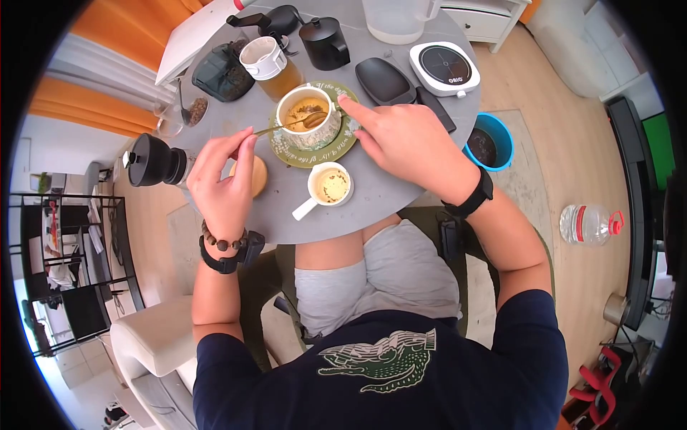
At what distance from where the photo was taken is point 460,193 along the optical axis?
0.230 m

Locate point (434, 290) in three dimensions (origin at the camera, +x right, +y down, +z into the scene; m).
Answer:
(0.205, 0.151, 0.468)

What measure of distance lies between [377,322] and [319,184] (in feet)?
0.926

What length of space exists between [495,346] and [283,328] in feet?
3.665

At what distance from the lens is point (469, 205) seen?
23.8 cm

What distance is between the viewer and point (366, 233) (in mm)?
511

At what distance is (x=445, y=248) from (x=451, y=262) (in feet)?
0.152

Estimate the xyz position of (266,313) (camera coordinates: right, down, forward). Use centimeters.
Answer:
(-43.9, 48.8, 109.9)

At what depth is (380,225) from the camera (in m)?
0.525

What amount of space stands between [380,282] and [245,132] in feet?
1.321

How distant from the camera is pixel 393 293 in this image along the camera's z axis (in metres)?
0.467

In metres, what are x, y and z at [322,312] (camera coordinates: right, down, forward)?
(-0.051, 0.194, 0.460)

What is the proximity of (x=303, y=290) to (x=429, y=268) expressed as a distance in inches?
11.92

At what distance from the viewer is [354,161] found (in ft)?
1.137

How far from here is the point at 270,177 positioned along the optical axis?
37.8 centimetres

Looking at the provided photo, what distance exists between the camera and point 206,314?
1.013ft

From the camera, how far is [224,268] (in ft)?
0.929

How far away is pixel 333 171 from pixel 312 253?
0.181 meters
